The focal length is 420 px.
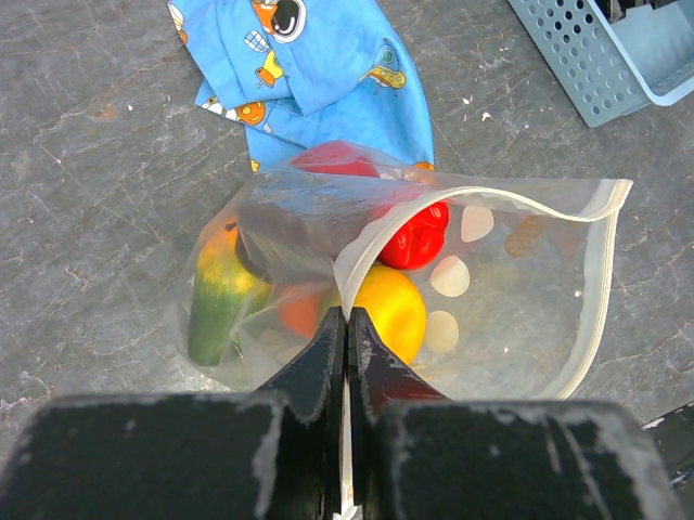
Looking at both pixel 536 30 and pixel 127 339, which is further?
pixel 536 30

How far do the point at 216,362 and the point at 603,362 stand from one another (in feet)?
1.23

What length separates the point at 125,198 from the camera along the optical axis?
353 millimetres

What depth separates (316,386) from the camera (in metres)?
0.08

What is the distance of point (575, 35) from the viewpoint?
1.287 feet

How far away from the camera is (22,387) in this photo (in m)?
0.33

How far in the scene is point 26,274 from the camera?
335mm

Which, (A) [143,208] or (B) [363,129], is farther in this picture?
(B) [363,129]

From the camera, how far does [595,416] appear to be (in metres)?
0.03

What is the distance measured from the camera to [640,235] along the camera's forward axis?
17.60 inches

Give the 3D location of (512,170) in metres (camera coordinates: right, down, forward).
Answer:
(0.159, -0.089, 0.424)

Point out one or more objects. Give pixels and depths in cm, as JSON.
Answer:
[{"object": "blue cloth", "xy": [315, 65], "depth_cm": 35.7}]

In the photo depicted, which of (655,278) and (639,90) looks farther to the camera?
(655,278)

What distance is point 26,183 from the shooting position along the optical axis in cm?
34.0

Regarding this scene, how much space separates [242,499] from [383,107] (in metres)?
0.40

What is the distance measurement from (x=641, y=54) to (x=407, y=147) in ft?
1.01

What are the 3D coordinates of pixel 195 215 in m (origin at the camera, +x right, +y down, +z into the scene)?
(-0.136, -0.038, 0.363)

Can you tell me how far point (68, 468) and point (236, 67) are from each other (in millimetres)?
377
